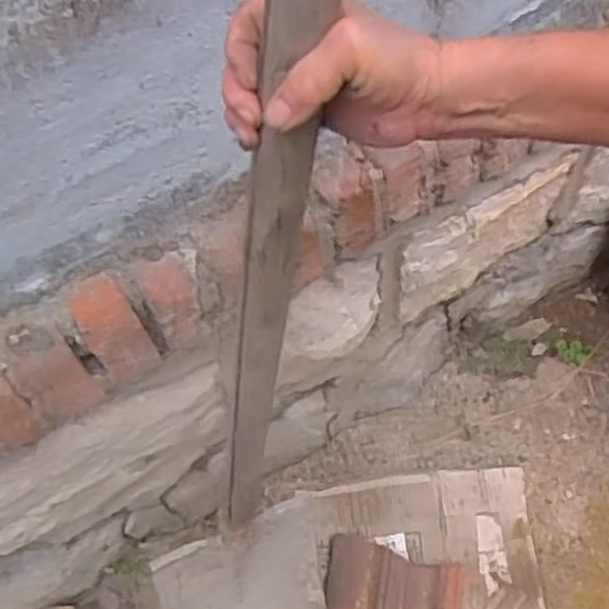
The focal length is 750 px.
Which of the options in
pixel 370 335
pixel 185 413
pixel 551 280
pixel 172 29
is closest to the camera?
pixel 172 29

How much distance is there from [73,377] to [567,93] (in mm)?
586

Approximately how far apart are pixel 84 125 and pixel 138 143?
0.061 metres

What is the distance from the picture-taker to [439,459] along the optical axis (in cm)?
128.8

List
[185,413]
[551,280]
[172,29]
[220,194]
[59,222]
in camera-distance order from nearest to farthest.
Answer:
[172,29], [59,222], [220,194], [185,413], [551,280]

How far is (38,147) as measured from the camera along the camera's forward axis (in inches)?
26.39

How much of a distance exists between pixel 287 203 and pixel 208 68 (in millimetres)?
301

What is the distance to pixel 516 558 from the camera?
120.5cm

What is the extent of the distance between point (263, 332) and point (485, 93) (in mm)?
238

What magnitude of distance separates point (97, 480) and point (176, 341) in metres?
0.279

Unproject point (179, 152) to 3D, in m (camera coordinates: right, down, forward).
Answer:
(-0.124, -0.150, 0.766)

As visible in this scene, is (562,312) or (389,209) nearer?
(389,209)

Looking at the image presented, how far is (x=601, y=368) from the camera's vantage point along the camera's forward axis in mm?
1403

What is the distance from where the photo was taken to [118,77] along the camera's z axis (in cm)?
66.5

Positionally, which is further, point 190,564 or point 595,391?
point 595,391

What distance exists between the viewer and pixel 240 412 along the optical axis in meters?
0.651

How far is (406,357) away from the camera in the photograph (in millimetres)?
1275

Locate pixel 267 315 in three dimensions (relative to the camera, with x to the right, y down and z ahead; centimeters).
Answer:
(-2.6, 0.8, 53.9)

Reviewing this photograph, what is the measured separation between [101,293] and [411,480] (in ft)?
2.230

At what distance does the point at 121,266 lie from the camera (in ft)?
2.669

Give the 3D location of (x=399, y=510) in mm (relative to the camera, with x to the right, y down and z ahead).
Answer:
(160, 348, 1234)

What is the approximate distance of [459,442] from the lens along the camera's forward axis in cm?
131.0

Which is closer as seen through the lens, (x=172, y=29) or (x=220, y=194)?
(x=172, y=29)
